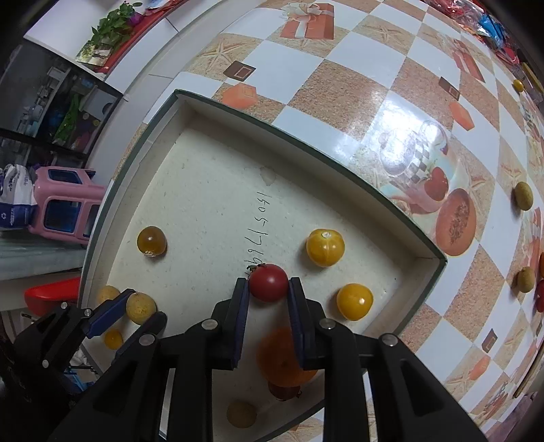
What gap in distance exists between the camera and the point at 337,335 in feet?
0.232

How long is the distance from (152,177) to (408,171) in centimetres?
20.2

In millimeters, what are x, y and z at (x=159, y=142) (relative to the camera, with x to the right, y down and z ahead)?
(-85, -71, 140)

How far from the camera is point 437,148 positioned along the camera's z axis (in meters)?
0.112

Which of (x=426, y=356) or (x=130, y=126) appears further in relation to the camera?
(x=130, y=126)

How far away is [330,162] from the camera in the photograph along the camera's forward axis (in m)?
0.099

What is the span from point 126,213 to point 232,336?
14.6 centimetres

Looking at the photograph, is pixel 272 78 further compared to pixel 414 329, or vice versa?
pixel 272 78

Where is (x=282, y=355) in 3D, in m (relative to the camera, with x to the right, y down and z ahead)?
(0.008, 0.067, 0.101)

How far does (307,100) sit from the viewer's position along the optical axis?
13.5cm

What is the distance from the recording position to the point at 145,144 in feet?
0.425

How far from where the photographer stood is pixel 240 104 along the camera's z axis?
146mm

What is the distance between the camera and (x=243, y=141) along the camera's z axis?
13.9cm

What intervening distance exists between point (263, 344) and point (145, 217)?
0.136 metres

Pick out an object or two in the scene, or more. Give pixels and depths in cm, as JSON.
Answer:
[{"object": "dark red fruit", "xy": [284, 391], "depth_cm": 11.1}, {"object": "red cherry tomato", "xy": [269, 283], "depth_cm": 11.3}, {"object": "checked table", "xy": [340, 85], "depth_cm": 13.0}]

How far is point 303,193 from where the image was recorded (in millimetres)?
129

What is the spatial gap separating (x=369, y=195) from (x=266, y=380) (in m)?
0.147
